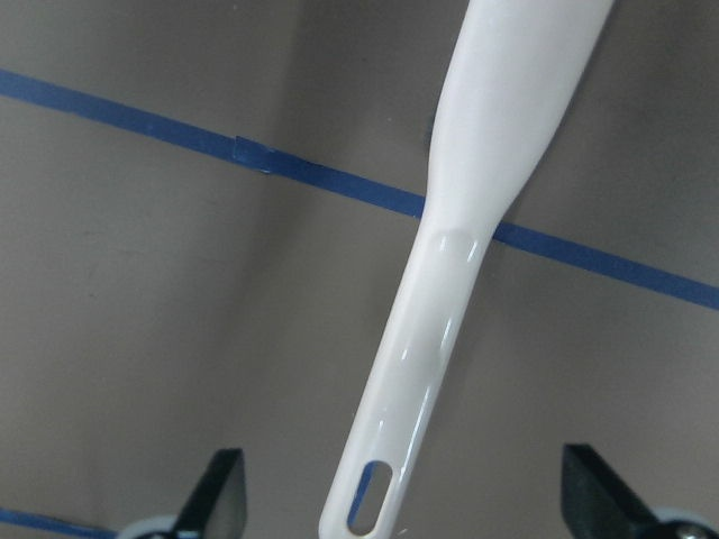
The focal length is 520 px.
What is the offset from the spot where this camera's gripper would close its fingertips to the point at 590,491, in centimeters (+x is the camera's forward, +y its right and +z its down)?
(-3.3, 4.4, -0.5)

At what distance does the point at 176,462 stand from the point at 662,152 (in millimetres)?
274

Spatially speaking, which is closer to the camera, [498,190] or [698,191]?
[498,190]

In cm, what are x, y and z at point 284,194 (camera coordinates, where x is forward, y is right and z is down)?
(22.1, -3.5, -3.0)

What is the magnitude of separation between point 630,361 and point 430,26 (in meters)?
0.18

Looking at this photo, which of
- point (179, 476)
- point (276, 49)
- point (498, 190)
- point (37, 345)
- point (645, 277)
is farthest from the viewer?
point (179, 476)

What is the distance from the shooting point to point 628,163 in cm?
21.2

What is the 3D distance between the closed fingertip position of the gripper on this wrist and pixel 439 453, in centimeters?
11.7

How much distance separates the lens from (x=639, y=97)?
20.2 centimetres

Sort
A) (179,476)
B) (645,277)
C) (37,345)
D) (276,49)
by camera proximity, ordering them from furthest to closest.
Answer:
(179,476)
(37,345)
(645,277)
(276,49)

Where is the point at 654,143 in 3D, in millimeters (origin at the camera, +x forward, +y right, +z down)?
(209, 116, -50)

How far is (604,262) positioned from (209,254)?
17.5 centimetres

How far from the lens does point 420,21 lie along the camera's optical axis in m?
0.20

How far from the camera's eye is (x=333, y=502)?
18.4 centimetres

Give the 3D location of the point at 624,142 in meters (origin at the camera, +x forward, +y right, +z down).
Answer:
(0.209, 0.104, -0.050)

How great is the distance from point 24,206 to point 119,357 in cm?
8.1

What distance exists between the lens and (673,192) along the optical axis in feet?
0.71

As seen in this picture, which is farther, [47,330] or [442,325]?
[47,330]

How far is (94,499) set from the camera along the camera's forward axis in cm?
28.5

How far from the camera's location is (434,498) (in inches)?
10.95

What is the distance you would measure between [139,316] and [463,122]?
0.17m

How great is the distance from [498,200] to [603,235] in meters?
0.08

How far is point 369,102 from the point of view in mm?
207

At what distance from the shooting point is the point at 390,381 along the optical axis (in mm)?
173

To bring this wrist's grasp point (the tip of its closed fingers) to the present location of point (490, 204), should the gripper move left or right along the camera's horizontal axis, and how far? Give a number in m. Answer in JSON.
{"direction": "right", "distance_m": 0.029}

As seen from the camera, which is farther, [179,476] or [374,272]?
[179,476]

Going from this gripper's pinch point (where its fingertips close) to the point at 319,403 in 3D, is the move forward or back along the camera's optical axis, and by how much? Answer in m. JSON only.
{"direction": "forward", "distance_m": 0.099}
